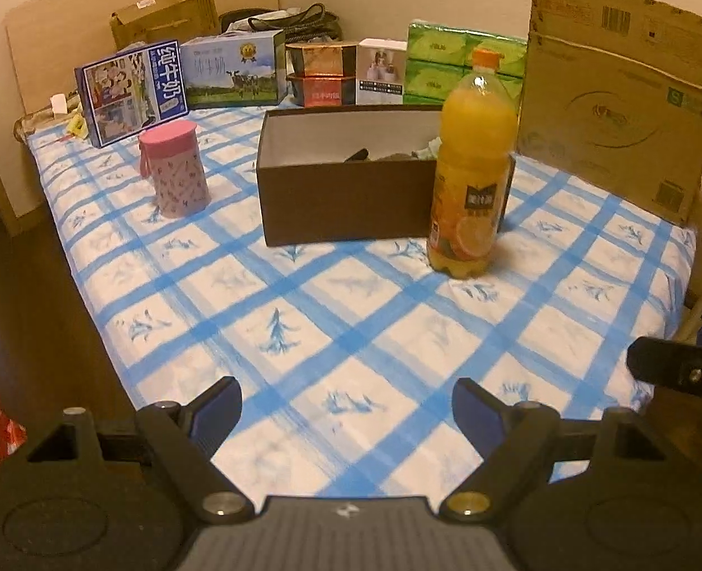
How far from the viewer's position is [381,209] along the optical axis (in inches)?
21.29

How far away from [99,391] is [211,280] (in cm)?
76.6

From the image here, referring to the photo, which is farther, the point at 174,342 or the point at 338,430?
the point at 174,342

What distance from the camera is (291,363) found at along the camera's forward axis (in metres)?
0.41

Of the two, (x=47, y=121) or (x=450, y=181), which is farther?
(x=47, y=121)

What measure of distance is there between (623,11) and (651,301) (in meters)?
0.51

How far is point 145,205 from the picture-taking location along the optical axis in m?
0.66

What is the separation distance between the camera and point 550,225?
2.015ft

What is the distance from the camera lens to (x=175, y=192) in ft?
1.96

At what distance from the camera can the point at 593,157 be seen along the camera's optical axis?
702 mm

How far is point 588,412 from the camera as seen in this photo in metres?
0.36

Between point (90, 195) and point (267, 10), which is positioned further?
point (267, 10)

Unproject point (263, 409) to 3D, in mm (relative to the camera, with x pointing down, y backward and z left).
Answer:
(115, -371, 81)

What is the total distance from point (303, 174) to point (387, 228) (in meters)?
0.14

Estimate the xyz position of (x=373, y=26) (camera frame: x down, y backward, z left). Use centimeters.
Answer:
(-109.4, -151.9, -9.9)

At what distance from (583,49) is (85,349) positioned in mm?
1483

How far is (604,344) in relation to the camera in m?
0.42
